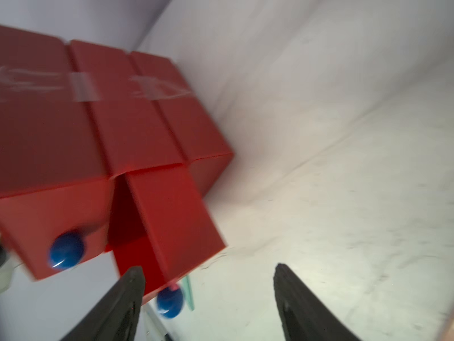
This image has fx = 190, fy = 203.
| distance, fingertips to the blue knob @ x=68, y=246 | 15.6 cm |
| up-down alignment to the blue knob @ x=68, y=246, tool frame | down by 5.5 cm |
